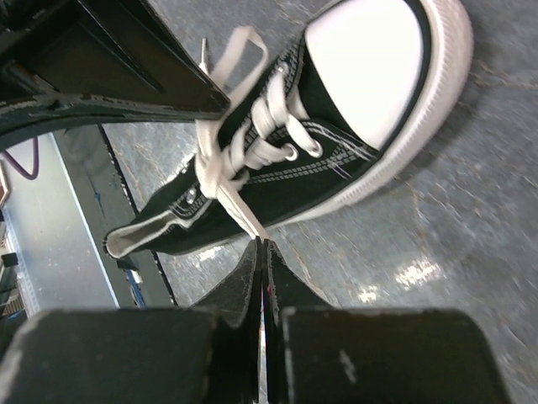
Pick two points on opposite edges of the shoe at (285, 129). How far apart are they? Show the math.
Real span ≈ 12.0 cm
Opposite edges: (262, 41), (309, 218)
Apparent span = √((309 - 262)² + (218 - 41)²) = 183 px
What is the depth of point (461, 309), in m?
0.165
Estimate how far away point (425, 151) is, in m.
0.166
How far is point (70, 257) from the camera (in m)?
0.499
